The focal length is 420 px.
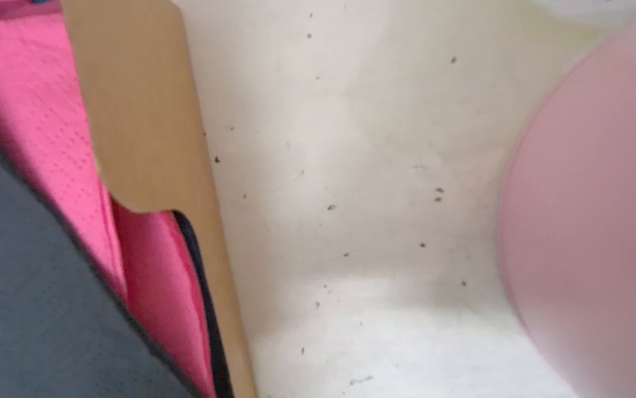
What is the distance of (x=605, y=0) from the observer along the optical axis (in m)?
0.12

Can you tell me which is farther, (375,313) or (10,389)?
(375,313)

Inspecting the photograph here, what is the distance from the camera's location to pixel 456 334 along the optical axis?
0.413 ft

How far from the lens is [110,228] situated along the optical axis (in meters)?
0.09

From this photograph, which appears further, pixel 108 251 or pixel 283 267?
pixel 283 267

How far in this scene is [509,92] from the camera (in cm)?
12.2

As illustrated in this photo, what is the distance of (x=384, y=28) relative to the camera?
0.13 metres

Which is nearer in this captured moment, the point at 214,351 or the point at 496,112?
the point at 214,351

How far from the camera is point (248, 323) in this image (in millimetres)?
137

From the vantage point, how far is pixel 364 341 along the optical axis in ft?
0.43

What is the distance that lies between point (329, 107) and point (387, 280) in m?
0.05

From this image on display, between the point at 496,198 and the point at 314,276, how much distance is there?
5.8 cm

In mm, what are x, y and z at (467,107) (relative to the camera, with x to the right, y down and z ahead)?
(43, -24, 124)

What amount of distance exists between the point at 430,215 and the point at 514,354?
0.144 feet

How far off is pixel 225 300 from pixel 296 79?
0.07 metres

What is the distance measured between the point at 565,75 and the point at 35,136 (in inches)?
5.32

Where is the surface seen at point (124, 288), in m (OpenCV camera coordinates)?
(-0.044, 0.019, 0.090)

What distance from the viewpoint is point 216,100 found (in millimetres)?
136

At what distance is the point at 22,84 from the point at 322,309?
9.8cm

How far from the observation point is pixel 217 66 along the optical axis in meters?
0.14

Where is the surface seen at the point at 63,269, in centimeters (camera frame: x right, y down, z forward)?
(-5.8, 1.5, 9.1)
